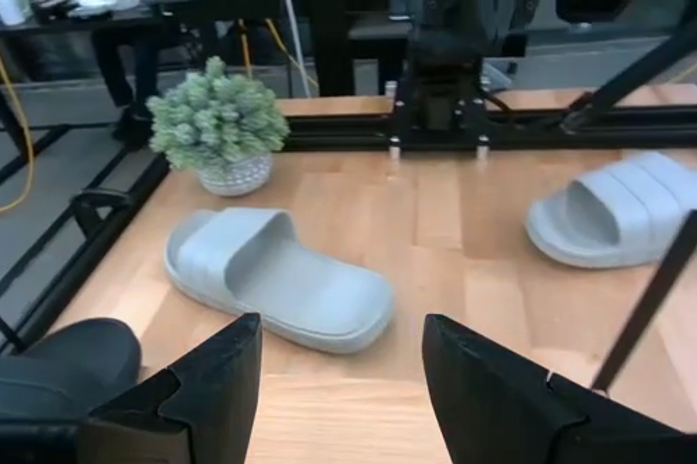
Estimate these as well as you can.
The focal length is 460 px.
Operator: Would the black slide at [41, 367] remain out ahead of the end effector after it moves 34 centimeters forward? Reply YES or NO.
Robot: NO
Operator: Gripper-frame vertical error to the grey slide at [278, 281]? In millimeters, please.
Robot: The TCP, moving up or down in the tool frame to center on the grey slide at [278, 281], needs to go 104 millimeters down.
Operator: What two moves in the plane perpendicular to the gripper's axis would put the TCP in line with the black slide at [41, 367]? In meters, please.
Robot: Aligning the claw with the black slide at [41, 367] in the gripper frame takes 0.173 meters to the left and 0.104 meters down.
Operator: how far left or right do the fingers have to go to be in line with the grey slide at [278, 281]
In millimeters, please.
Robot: That's 35 millimeters to the left.
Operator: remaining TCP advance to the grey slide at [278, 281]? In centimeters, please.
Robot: The grey slide at [278, 281] is 28.0 centimeters ahead.
